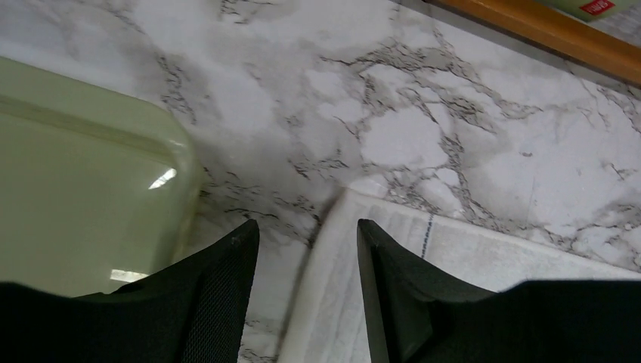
The TCP must translate sideways to align with the plain white textured towel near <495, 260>, by 12 cm to the right.
Only counting the approach direction, the plain white textured towel is forward of the fingertip plane by 2 cm.
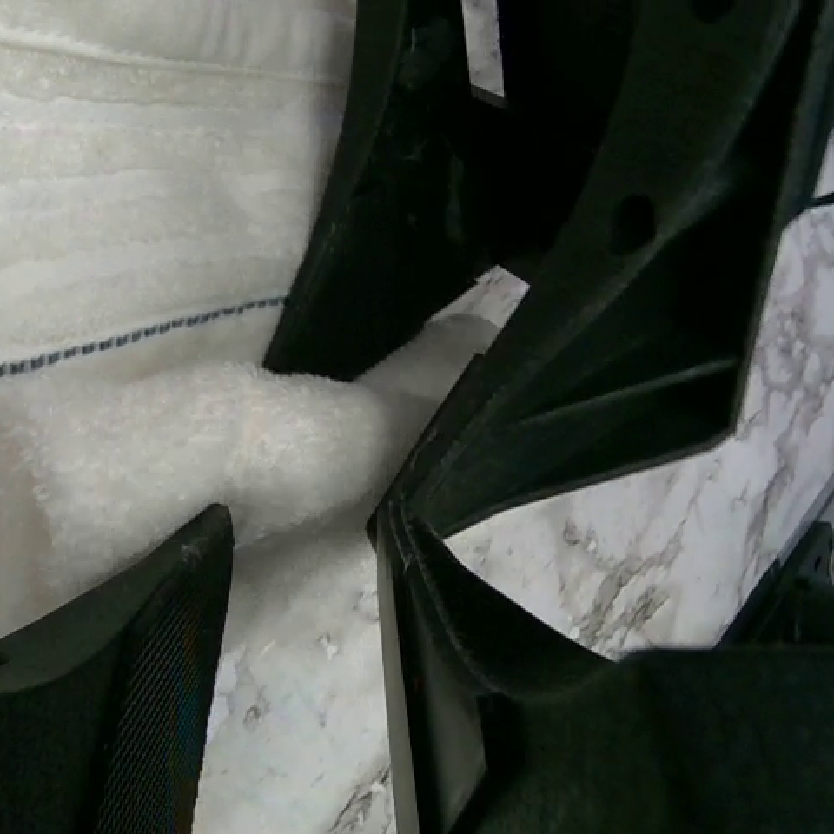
The TCP must translate sideways to align with the towel near <56, 155>, by 5 cm to the left.
Only counting the approach direction, the towel near <56, 155> is forward of the fingertip plane by 6 cm.
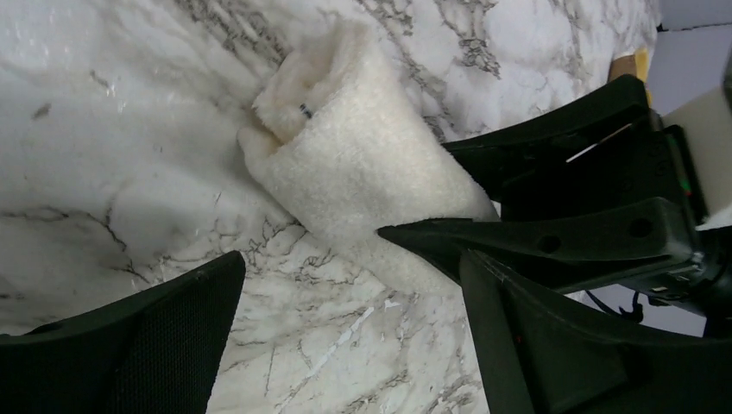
Only counting the approach direction, the plain white textured towel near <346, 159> is forward of the fingertip plane by 2 cm.
